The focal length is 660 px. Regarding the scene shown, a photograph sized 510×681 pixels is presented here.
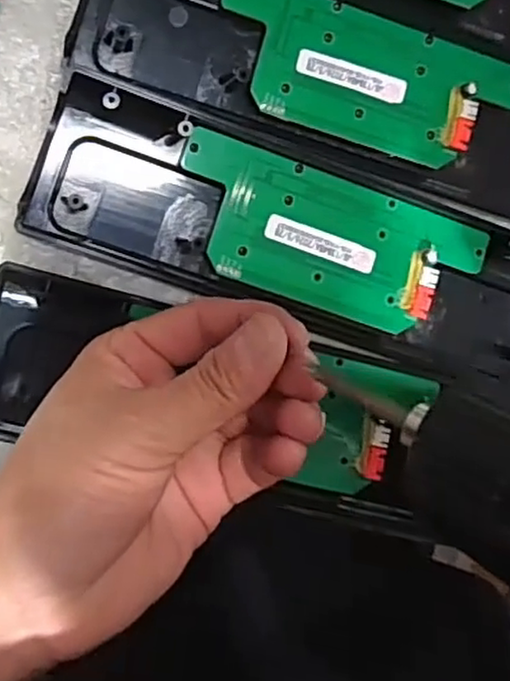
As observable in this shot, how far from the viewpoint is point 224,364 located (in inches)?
7.65

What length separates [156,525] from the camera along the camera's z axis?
0.712 ft

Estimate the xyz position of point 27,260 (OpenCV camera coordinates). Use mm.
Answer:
(-93, -33, 259)

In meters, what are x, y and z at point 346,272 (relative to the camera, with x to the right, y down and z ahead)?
(0.038, -0.031, 0.285)

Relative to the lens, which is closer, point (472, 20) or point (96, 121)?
point (96, 121)

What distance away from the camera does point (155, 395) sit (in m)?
0.196

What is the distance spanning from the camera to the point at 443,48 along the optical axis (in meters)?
0.279

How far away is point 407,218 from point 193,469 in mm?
142

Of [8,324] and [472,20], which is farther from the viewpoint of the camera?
[472,20]

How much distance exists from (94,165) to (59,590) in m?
0.153

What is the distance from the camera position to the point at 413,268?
11.47 inches

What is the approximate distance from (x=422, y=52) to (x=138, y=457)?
0.681ft

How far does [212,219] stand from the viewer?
10.65 inches

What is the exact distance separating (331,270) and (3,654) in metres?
0.177

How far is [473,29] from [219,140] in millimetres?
128

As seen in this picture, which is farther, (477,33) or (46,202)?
(477,33)

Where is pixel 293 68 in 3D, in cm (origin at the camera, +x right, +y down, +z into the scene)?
(1.6, -11.4, 26.2)

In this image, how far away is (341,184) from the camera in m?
0.279

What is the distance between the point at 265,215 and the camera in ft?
0.890

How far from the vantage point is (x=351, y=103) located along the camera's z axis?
0.273m

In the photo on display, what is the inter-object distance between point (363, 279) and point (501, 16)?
13.6cm
